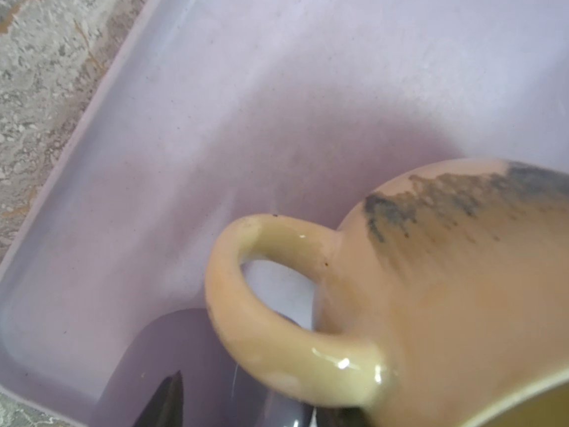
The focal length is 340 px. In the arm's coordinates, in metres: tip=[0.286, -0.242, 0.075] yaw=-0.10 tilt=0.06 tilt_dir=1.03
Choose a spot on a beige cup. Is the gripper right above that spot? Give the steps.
Beige cup: at (499, 301)
Going straight down, the gripper lands at: (249, 390)
Gap right in the picture ~ 0.048 m
Gap up in the picture ~ 0.042 m
Picture right, in the arm's axes = (cos(yaw), sin(yaw)) = (cos(-0.10), sin(-0.10)) = (0.995, -0.100)
Picture up, in the arm's axes = (-sin(yaw), cos(yaw)) = (0.100, 0.995)
Move = gap right * picture right + gap up * picture up = 0.048 * (0.995, -0.100) + 0.042 * (0.100, 0.995) = (0.052, 0.037) m
Target = tip + move = (0.286, -0.242) + (0.052, 0.037) = (0.338, -0.205) m
Length of the move = sqrt(0.052**2 + 0.037**2) = 0.064 m
Lined up (within 0.02 m)? 0.064 >= 0.02, so no
